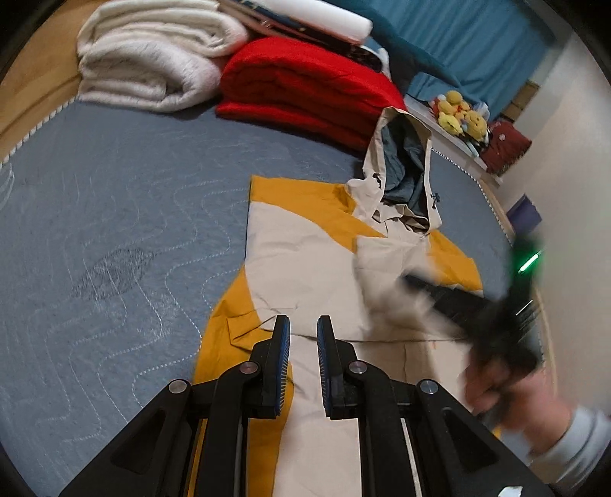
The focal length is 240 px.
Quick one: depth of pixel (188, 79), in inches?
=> Approximately 14.7 in.
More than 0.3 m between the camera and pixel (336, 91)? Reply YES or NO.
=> YES.
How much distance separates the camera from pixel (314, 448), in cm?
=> Approximately 21.0 cm.
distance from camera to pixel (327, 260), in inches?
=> Approximately 13.9 in.
